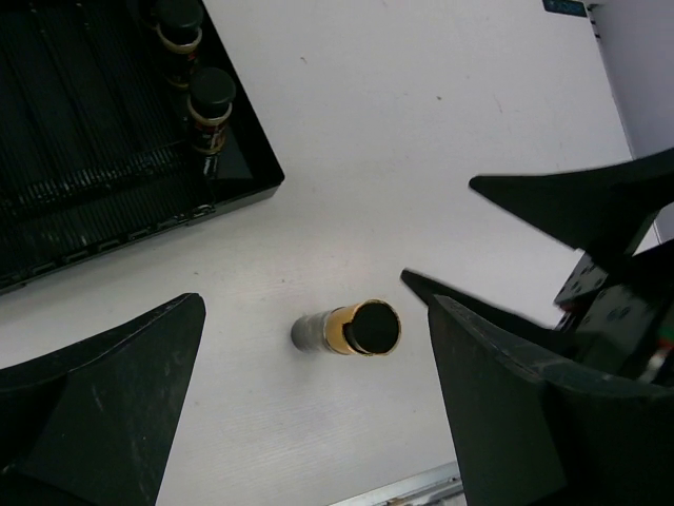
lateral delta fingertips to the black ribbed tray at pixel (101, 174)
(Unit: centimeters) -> left by 22.9 centimeters
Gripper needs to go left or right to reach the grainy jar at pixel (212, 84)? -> left
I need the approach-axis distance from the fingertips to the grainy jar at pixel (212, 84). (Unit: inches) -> ~10.8 inches
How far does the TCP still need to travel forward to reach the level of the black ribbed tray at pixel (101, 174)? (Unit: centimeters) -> ~24.7 centimeters
